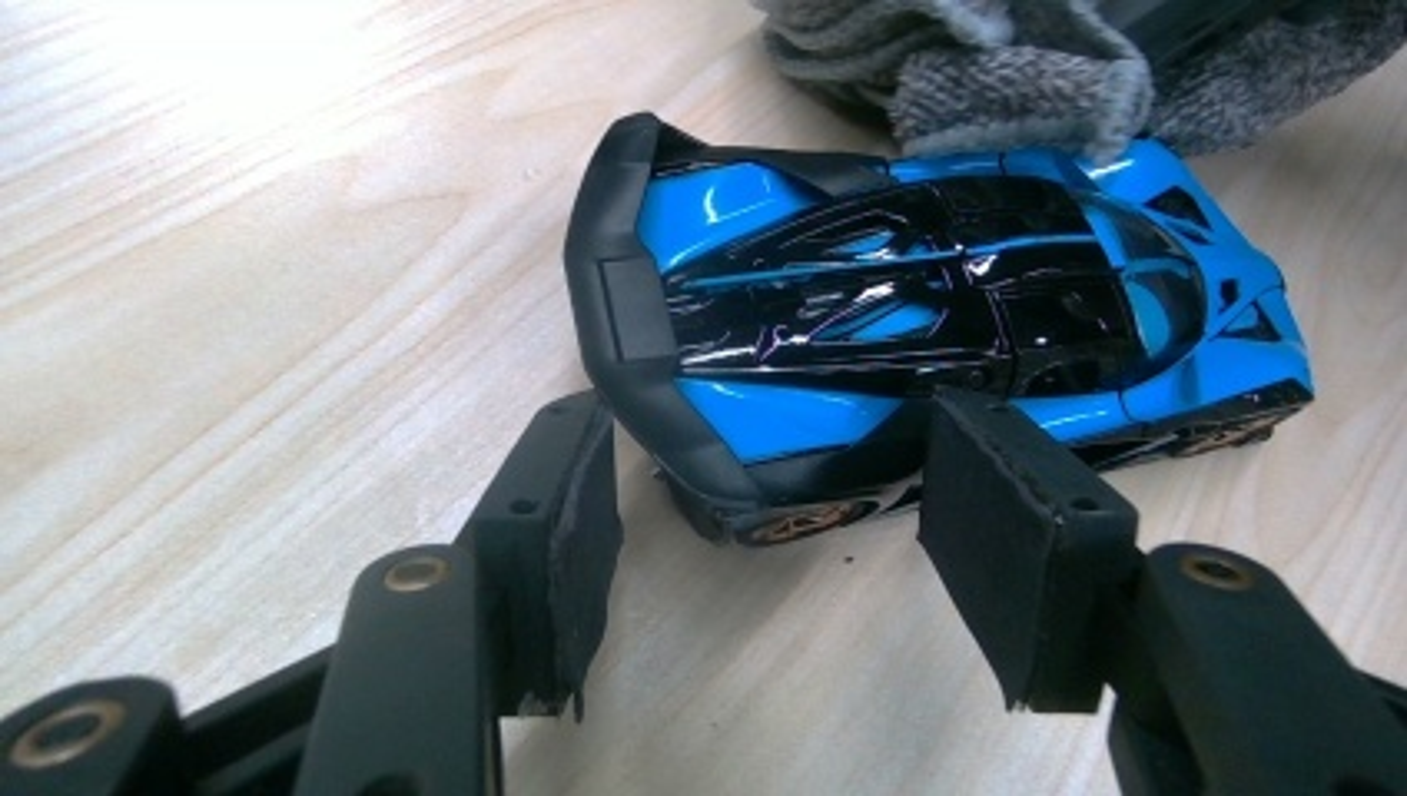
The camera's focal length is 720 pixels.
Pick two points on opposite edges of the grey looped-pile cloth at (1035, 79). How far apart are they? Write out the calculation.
Real span ≈ 12.3 cm
Endpoints: (798, 79), (1348, 79)
Span in the image = 1348 - 798 = 550 px
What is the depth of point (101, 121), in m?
0.138
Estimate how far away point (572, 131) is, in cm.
15.9
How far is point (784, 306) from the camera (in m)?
0.111
